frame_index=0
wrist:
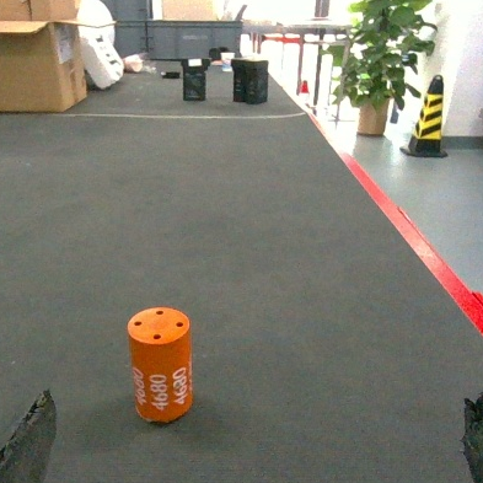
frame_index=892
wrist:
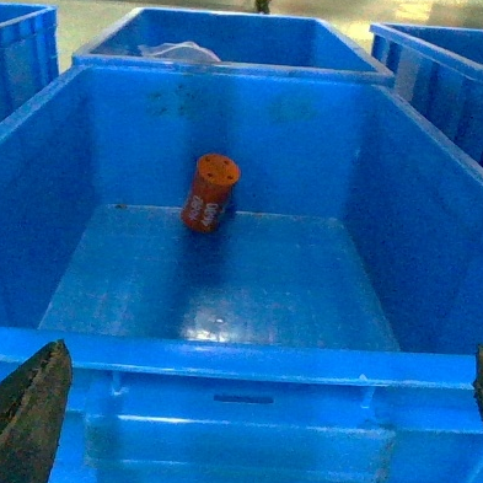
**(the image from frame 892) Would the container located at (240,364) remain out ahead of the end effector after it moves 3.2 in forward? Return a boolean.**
false

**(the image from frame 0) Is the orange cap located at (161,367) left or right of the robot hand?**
left

